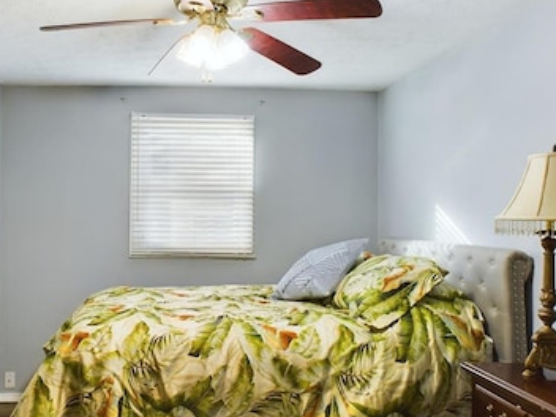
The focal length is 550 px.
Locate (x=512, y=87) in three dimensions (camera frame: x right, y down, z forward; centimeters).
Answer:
(111, -58, 286)

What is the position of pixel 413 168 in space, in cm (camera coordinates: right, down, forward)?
(91, -27, 398)

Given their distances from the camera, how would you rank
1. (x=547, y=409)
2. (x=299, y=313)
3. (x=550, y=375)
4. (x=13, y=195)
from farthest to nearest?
(x=13, y=195), (x=299, y=313), (x=550, y=375), (x=547, y=409)

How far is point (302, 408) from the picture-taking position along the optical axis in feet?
7.52

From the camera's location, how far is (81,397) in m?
2.11

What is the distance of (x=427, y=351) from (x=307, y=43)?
1810 mm

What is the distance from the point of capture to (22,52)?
3.17 metres

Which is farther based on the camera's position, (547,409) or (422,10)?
(422,10)

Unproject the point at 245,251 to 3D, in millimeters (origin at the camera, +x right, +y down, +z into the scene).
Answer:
(-265, 342, 4304)

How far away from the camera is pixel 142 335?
2248 mm

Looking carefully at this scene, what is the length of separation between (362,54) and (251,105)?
111cm

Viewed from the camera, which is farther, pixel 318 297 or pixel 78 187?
pixel 78 187

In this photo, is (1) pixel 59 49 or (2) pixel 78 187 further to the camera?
(2) pixel 78 187

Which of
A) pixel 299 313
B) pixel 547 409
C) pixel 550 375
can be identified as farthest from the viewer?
pixel 299 313

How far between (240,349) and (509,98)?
5.88 feet

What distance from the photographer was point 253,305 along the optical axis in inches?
116

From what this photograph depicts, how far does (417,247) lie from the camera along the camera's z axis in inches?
141

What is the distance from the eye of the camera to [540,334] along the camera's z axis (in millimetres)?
2041

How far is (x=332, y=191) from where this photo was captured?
14.8 feet

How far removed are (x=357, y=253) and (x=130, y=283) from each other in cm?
181

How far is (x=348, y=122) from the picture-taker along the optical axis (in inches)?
179

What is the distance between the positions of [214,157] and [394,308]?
7.06 ft

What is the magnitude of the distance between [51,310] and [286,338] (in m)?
2.42
